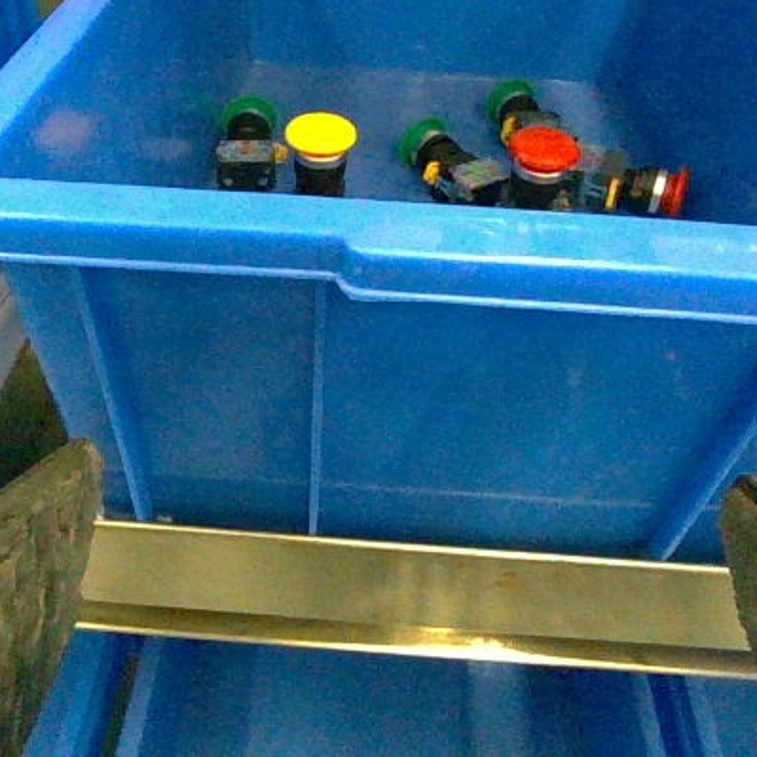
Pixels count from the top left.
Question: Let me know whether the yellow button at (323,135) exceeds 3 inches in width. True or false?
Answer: false

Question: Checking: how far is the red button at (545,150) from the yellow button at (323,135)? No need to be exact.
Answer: approximately 0.13 meters

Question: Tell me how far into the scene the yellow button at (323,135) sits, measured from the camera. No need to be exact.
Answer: approximately 0.44 meters

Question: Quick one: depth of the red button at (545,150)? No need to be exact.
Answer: approximately 0.44 meters

